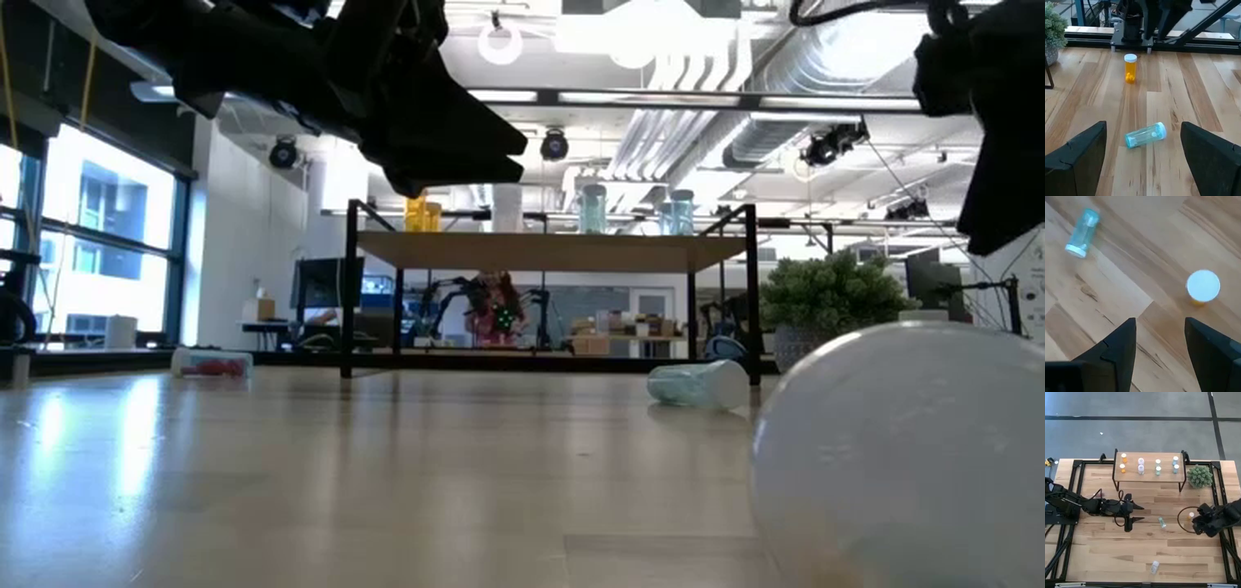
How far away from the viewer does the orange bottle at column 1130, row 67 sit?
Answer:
The estimated depth of the orange bottle at column 1130, row 67 from the camera is 38.3 centimetres.
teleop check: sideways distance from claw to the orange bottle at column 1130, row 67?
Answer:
The left/right gap between the gripper fingers and the orange bottle at column 1130, row 67 measures 1.3 centimetres to the left.
